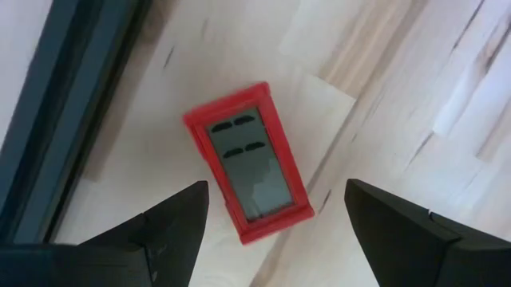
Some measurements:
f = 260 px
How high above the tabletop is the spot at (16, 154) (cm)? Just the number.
1.6
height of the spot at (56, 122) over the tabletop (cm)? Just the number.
1.5
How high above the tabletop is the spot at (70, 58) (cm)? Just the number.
1.7
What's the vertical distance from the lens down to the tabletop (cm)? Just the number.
11.1
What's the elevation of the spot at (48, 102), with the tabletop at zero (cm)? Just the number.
1.7
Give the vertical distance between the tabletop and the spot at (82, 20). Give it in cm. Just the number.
1.5
